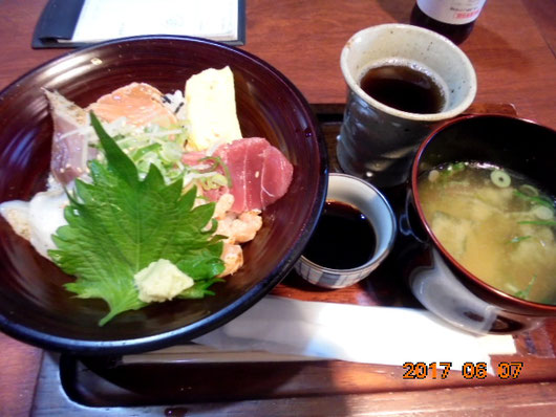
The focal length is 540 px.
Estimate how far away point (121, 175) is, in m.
0.243
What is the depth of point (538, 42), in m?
0.411
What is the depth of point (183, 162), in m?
0.275
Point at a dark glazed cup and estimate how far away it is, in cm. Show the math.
Location: (385, 125)
Opposite edges: (360, 177), (429, 30)
Size in pixels = sqrt((429 - 360)^2 + (177 - 30)^2) = 162 px
Physical size ≈ 9.0 cm
Depth = focal length * physical size / size in pixels = 540 * 9.0 / 162 = 30.0 cm
